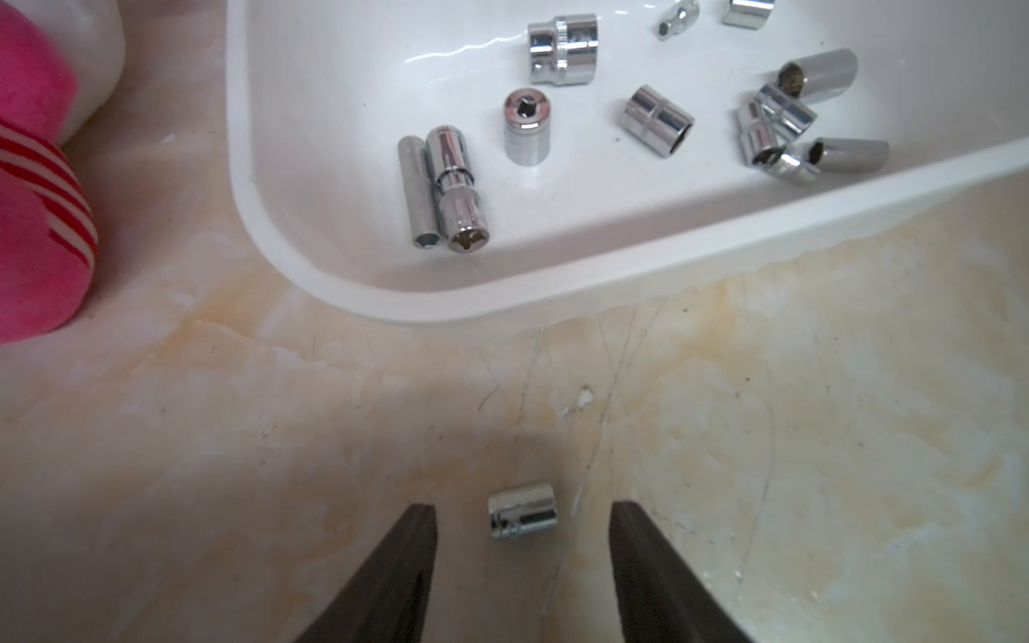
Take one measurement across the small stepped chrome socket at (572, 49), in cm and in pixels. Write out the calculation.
Real size: about 3.0 cm
Opposite edges: (529, 51), (597, 48)
Size in the image = sqrt((597 - 529)^2 + (51 - 48)^2) = 68 px
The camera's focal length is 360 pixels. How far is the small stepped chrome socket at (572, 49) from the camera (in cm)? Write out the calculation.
Distance = focal length * real size / size in the image = 360 * 3.0 / 68 = 15.9 cm
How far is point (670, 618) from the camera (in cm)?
6.0
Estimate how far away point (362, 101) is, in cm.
16.3
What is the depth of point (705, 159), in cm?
16.0
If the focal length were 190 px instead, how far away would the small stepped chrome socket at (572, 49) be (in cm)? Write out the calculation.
Distance = focal length * real size / size in the image = 190 * 3.0 / 68 = 8.4 cm
